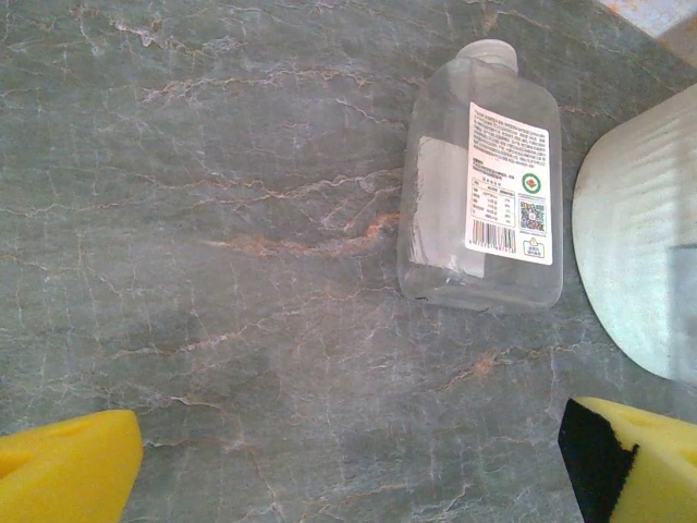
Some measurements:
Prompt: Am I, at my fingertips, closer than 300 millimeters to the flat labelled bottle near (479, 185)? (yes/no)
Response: Yes

